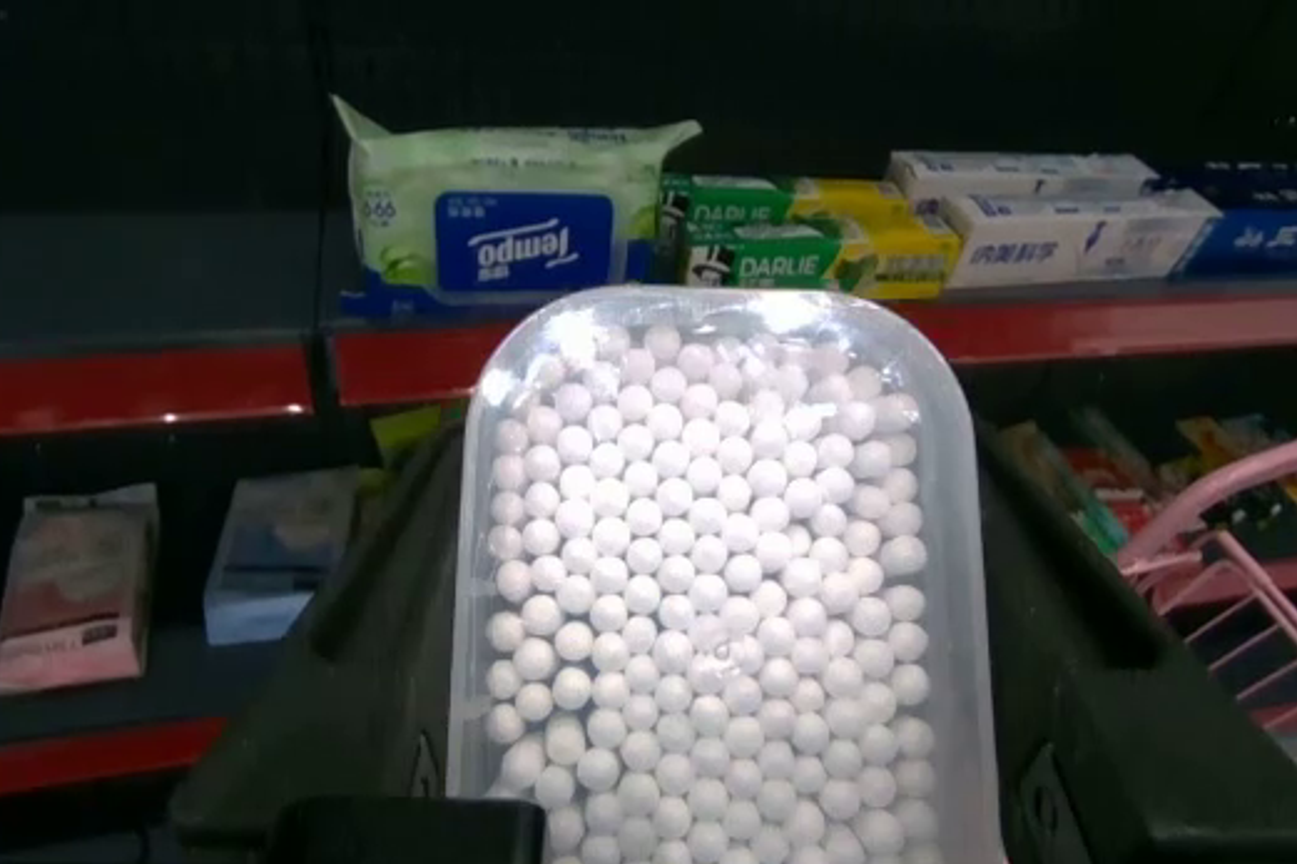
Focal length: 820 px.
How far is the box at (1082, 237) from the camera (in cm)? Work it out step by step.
Actual span ≈ 5.5 cm
Endpoints: (1082, 199), (1084, 277)
Span in the image = sqrt((1084 - 1082)^2 + (277 - 199)^2) = 78 px
Depth = focal length * actual span / span in the image = 820 * 5.5 / 78 = 57.8 cm
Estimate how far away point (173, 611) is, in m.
0.782
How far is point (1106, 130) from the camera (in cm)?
88.1
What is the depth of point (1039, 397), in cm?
108.5
